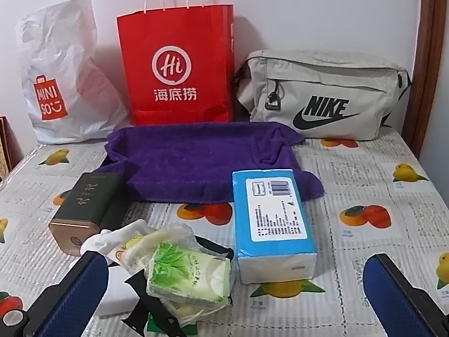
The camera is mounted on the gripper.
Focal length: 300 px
[request] One statement says the dark tea tin at column 88, row 212 is right of the image centre; another says it is left. Which should be rejected, the second or the first?
A) the second B) the first
[reply] B)
[request] If you pull the dark tea tin at column 88, row 212 toward the centre of the photo, on which side of it are you, left or right?
A) right B) left
[reply] A)
[request] From the camera's view, which side of the blue tissue pack at column 272, row 222 should you push, left or right, to slide it away from the green tissue pack at column 191, row 276?
A) right B) left
[reply] B)
